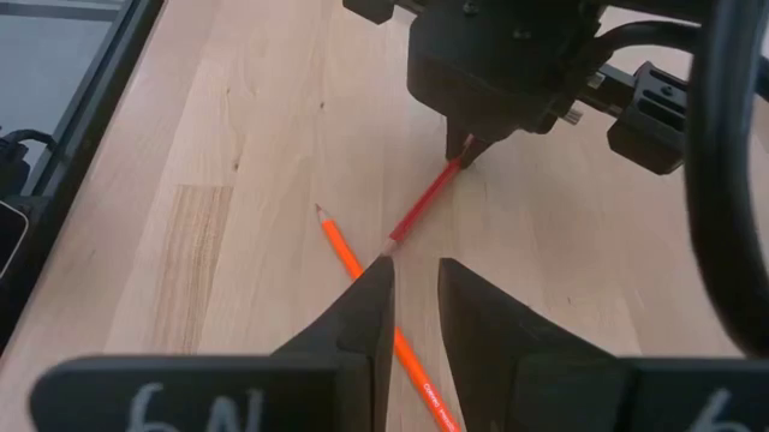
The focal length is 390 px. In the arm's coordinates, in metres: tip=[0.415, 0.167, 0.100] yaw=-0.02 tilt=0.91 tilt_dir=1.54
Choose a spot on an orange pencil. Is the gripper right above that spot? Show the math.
Orange pencil: pixel (406, 358)
Where the gripper would land: (398, 358)
Offset right in the picture ≈ 0.005 m
Offset up in the picture ≈ 0.000 m
Picture right, in the arm's axes = (cos(yaw), sin(yaw)) = (cos(-0.02), sin(-0.02)) = (1.000, -0.020)
Picture up, in the arm's axes = (-sin(yaw), cos(yaw)) = (0.020, 1.000)
Move = offset right × picture right + offset up × picture up = 0.005 × (1.000, -0.020) + 0.000 × (0.020, 1.000) = (0.005, 0.000) m
New position = tip + move = (0.415, 0.167) + (0.005, 0.000) = (0.420, 0.167) m
Length of the move = √(0.005² + 0.000²) = 0.005 m
Lined up (within 0.02 m)? 0.005 < 0.02, so yes
